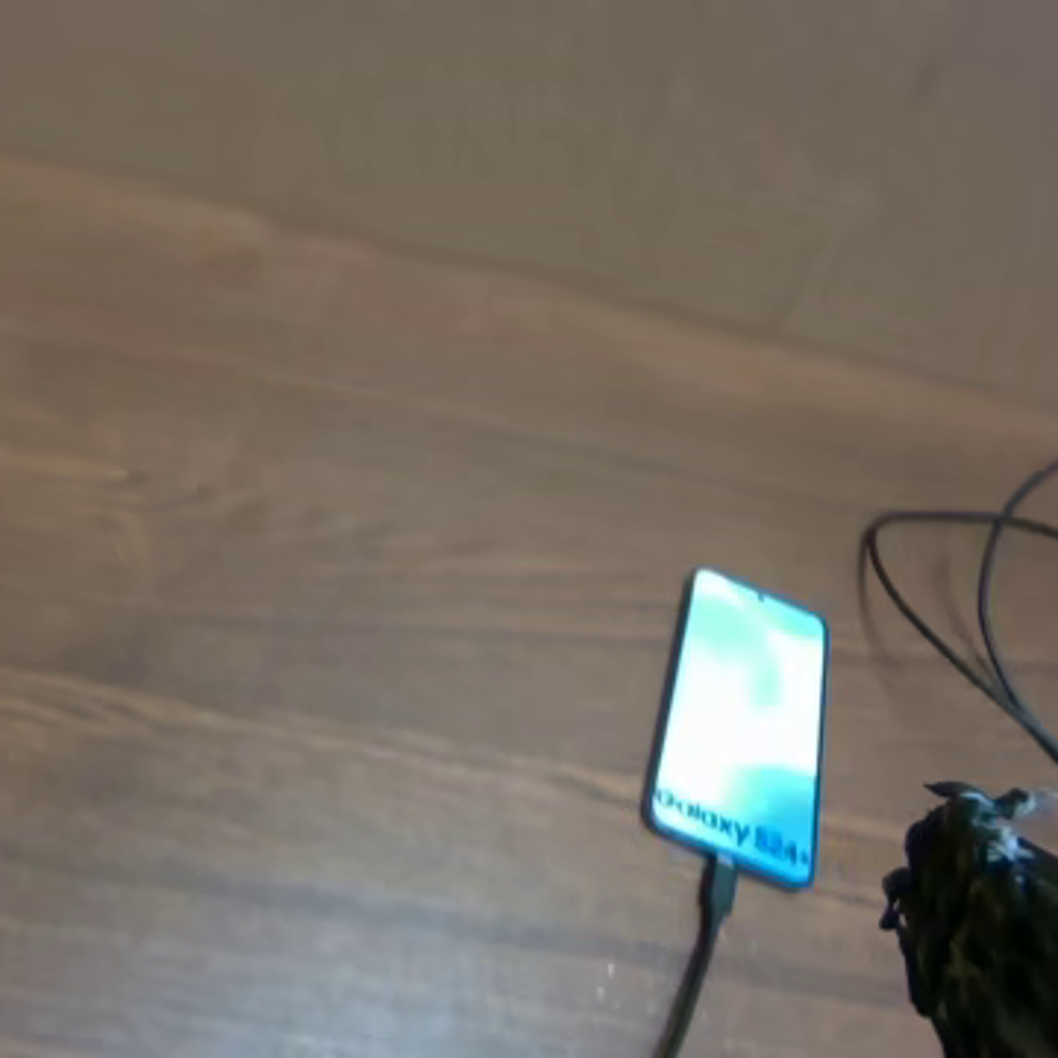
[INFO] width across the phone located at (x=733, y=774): 7.8 centimeters
